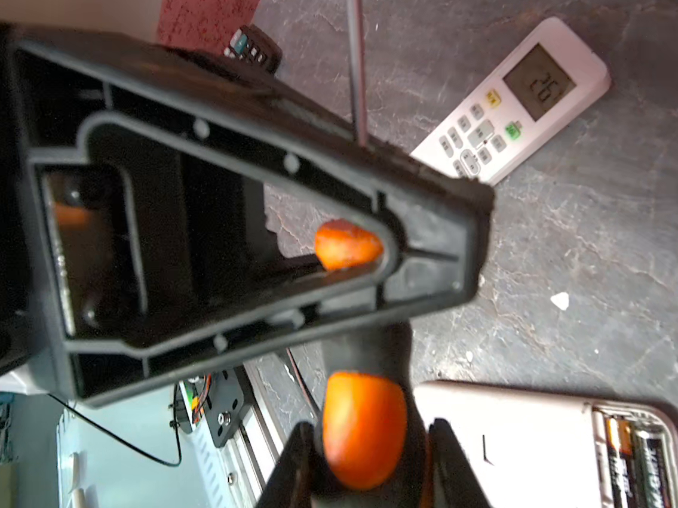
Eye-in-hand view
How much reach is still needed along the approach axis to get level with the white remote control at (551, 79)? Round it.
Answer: approximately 17 cm
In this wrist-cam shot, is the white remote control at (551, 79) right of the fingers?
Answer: yes
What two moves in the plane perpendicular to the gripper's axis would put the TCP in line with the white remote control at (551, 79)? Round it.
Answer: right 11 cm; up 5 cm
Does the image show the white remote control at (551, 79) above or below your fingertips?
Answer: above
